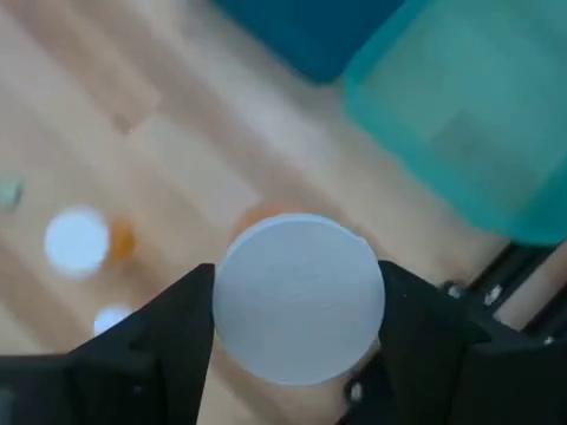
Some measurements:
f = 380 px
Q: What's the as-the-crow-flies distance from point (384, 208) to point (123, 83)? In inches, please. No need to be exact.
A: They're about 10 inches apart.
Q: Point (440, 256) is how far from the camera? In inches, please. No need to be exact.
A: About 13 inches.
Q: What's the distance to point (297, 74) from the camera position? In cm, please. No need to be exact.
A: 34 centimeters.
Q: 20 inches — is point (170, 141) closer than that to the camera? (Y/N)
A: Y
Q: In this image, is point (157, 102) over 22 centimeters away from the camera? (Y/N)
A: Y
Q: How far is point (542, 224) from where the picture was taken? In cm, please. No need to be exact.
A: That's 31 centimeters.
